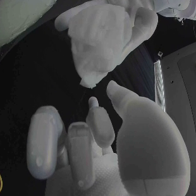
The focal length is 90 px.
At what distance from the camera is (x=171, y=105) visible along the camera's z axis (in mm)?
1248

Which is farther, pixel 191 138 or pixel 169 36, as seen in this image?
pixel 169 36

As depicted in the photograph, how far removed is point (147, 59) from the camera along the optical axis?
1981mm

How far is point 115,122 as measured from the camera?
2.588ft

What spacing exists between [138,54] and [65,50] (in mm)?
1547

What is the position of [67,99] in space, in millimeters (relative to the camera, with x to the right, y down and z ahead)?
(-204, 4, 558)

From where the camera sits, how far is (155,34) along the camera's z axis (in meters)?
1.916

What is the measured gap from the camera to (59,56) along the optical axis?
1.930 ft

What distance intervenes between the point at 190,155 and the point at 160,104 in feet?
3.396

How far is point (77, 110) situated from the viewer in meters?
0.581

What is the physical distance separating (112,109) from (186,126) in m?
1.267

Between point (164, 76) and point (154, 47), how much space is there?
933 millimetres

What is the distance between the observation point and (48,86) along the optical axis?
504mm

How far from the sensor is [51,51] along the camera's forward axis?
0.558m

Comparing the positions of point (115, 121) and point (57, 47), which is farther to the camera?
point (115, 121)

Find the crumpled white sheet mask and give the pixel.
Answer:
(103,35)

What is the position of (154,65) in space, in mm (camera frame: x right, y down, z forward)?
(1804, -940, 2347)

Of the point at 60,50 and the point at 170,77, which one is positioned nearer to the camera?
the point at 60,50
